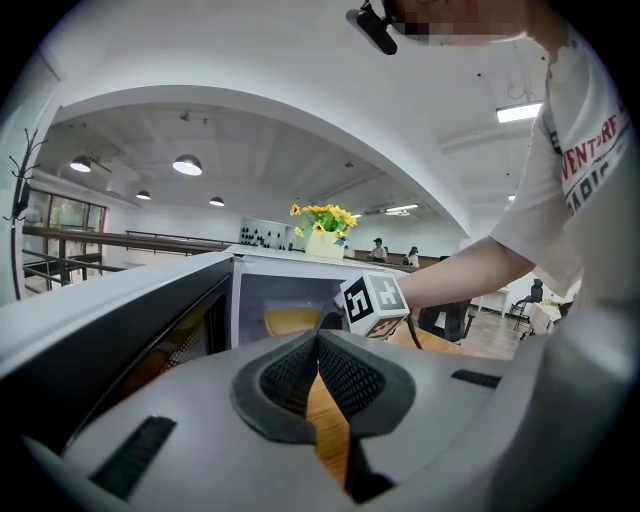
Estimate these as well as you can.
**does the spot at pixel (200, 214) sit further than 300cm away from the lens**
Yes.

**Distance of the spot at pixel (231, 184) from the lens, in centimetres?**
447cm.

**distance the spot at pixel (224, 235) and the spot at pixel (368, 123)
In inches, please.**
215in.

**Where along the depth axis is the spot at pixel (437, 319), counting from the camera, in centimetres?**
120cm.

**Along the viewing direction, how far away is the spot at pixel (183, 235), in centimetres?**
425cm.

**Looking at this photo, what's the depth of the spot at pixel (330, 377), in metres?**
0.09m.

